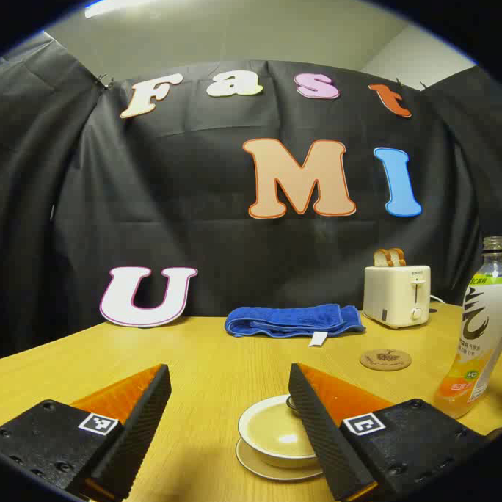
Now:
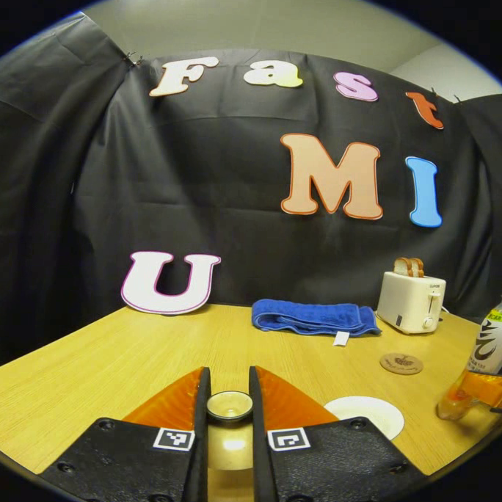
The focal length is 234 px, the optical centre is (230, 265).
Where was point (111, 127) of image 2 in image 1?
[85, 151]
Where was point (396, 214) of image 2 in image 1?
[371, 207]
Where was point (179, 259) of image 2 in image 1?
[156, 273]
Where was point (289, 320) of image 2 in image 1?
[263, 324]
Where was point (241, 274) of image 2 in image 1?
[219, 285]
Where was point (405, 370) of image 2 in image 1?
[389, 365]
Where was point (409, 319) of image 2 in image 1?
[394, 312]
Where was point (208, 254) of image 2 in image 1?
[184, 267]
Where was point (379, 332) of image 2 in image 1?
[362, 330]
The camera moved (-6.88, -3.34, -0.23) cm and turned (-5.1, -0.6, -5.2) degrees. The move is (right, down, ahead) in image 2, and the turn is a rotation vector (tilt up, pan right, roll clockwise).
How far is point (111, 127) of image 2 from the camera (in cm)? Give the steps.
In image 1: (85, 151)
Lens distortion: too large to triangulate
Depth ~ 65.1 cm
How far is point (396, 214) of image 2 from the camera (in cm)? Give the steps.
In image 1: (371, 207)
Lens distortion: too large to triangulate
Depth ~ 63.1 cm
